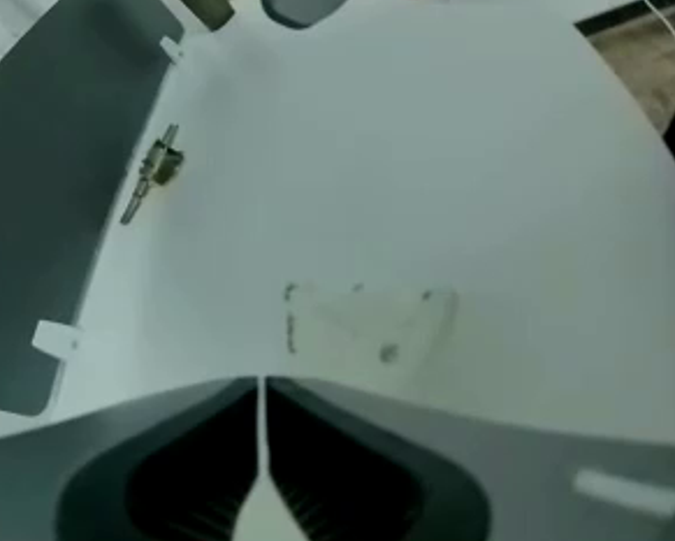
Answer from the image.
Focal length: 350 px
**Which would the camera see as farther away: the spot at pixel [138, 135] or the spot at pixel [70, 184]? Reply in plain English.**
Out of the spot at pixel [138, 135] and the spot at pixel [70, 184], the one further from the camera is the spot at pixel [138, 135].

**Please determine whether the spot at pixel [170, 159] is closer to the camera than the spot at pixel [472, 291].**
No

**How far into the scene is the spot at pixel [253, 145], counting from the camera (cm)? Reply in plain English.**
The camera sees the spot at pixel [253, 145] at a depth of 35.9 cm.

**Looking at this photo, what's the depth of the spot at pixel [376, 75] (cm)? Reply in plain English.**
Measured from the camera, the spot at pixel [376, 75] is 32.2 cm away.

